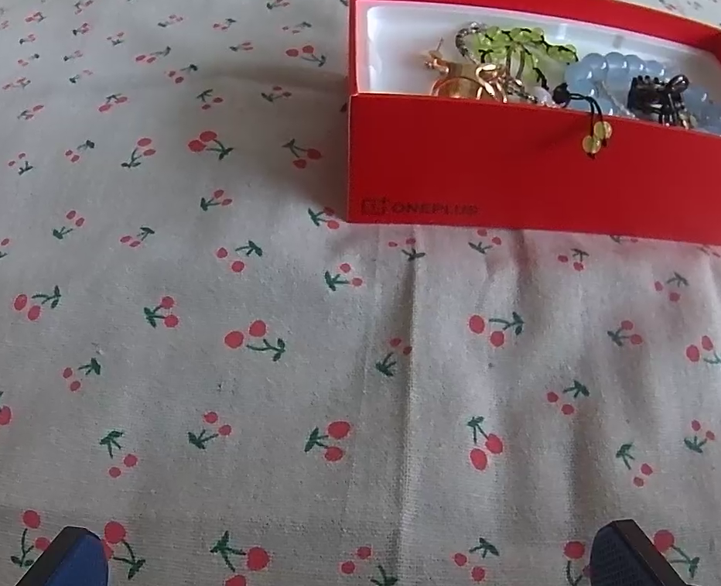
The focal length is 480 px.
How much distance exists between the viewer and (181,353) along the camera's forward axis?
0.564 feet

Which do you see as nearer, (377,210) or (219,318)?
(219,318)

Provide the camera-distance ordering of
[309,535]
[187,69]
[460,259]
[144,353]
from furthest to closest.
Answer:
[187,69] → [460,259] → [144,353] → [309,535]

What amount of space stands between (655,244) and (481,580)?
148 mm

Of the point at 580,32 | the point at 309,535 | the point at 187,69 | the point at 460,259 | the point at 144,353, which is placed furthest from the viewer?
the point at 187,69

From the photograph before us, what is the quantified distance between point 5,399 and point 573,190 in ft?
0.681

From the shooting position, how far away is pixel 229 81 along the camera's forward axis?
0.801 feet

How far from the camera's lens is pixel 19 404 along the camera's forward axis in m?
0.160

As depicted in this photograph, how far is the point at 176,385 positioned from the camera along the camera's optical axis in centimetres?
16.6

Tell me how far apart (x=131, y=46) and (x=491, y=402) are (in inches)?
10.12

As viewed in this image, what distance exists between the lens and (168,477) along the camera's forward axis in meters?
0.150

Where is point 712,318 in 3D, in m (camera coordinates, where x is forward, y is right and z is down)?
(0.186, 0.132, 0.006)

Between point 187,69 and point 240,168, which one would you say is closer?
point 240,168

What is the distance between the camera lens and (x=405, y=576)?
0.435 feet

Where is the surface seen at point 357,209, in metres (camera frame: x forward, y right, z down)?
(0.200, -0.001, -0.030)

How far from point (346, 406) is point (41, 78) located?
0.247 meters

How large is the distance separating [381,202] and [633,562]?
0.471 feet

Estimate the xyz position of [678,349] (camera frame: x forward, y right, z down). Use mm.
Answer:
(178, 112, 17)

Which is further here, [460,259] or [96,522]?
[460,259]

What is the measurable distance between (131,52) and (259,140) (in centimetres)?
11.5

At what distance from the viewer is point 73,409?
160mm

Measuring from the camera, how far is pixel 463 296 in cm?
18.7

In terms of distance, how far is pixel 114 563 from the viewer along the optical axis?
0.437 feet
